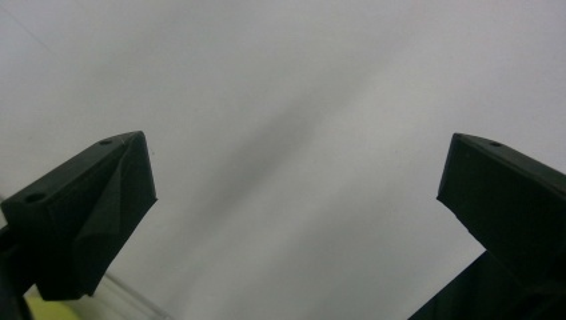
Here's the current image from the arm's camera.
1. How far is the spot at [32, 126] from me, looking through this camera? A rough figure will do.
159 mm.
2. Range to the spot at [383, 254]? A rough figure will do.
196 mm.
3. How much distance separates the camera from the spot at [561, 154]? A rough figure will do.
197 mm.
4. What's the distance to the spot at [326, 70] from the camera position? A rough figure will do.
170 mm.
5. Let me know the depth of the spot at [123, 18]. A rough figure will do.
154 mm.
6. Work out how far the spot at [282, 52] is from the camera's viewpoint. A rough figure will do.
166 mm.
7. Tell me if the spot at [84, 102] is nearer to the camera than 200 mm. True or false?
True.
